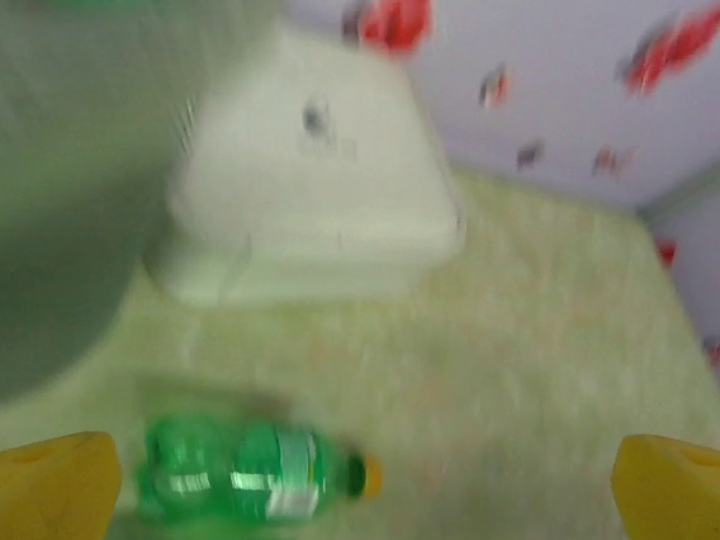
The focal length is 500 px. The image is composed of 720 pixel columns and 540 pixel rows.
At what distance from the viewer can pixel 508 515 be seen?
423 millimetres

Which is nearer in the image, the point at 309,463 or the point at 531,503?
the point at 309,463

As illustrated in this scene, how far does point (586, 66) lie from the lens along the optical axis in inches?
22.30

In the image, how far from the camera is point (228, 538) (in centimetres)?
31.4

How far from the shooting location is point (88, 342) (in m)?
0.30

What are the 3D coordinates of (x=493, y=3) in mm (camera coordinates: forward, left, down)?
(481, -130, -259)

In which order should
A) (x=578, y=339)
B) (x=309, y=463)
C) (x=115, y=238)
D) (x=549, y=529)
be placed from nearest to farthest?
1. (x=115, y=238)
2. (x=309, y=463)
3. (x=549, y=529)
4. (x=578, y=339)

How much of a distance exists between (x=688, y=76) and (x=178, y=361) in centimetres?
65.6

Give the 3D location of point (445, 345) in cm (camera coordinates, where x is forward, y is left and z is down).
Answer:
(48.0, -8.2, 7.3)

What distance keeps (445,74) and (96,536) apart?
550 mm

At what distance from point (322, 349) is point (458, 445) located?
0.15 meters

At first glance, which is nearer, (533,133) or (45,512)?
(45,512)

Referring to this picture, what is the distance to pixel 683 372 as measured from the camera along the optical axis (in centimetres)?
65.8

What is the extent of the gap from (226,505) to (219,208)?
0.579ft

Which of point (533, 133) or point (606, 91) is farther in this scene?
point (533, 133)

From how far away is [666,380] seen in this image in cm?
62.9

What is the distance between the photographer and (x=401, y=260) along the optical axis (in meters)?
0.40

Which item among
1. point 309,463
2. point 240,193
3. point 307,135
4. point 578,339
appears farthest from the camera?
point 578,339

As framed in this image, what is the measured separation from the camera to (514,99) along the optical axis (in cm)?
59.5

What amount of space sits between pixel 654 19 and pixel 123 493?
647 mm

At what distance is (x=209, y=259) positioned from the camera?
32.6 cm

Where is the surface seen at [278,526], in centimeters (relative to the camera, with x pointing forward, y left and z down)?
(33.1, 5.5, 17.2)

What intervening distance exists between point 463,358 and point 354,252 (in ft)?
0.60
